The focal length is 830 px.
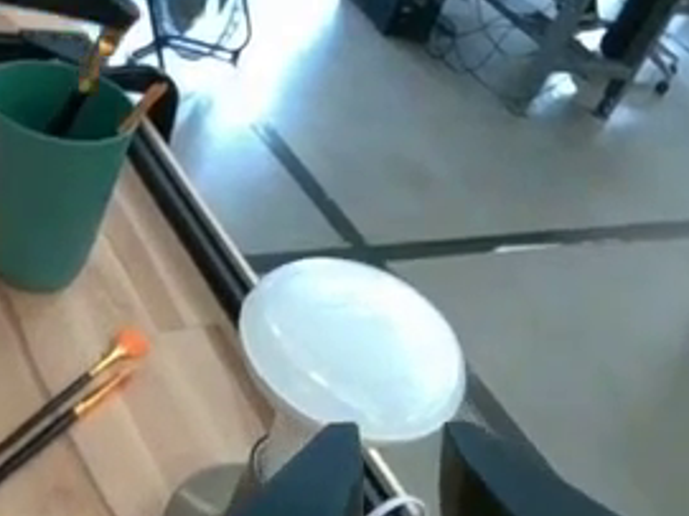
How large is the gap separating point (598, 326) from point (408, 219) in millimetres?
640

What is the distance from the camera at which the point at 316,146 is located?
268.1cm

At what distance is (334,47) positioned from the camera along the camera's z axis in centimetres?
337.6

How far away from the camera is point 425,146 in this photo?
9.678ft

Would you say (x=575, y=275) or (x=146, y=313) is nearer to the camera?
(x=146, y=313)

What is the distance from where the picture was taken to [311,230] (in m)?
2.284

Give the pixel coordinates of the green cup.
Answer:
(59, 194)

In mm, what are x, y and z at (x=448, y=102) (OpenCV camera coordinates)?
(407, -602, 3305)

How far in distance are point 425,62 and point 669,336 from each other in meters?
1.635

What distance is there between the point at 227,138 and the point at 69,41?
1.787 metres

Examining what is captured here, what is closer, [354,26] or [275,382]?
[275,382]

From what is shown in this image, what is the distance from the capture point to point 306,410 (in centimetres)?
29.6

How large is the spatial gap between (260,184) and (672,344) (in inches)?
51.27

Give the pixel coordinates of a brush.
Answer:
(77, 105)

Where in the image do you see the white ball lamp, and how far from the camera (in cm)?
(349, 352), 31.5 cm

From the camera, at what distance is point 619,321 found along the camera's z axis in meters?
2.454

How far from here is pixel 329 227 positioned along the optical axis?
2325 mm

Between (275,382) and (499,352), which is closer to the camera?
(275,382)

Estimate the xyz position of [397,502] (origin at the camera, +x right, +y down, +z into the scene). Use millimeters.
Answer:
(30, 136, 454)

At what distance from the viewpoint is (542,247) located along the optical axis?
2648mm
